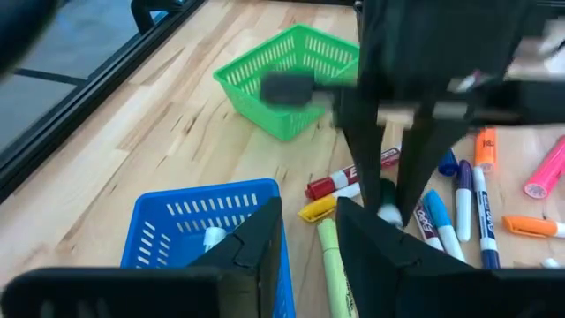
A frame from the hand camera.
Q1. teleop check: sideways distance from claw to the blue basket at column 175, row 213?
A1. Left 10 cm

Q2. Along the line the hand is pointing, how far ahead of the fingertips does the blue marker at column 489, row 251 lie?
A2. Roughly 10 cm

Q3. The blue marker at column 489, row 251 is on the left or the right of the end effector?
A3. Right

Q4. Sideways and up-down adjustment to point the claw at the yellow-green highlighter?
A4. Right 3 cm and down 11 cm

Q5. Is the gripper going to be short of the blue basket even after moving 17 cm in the direction it points? True or false?
A5. False

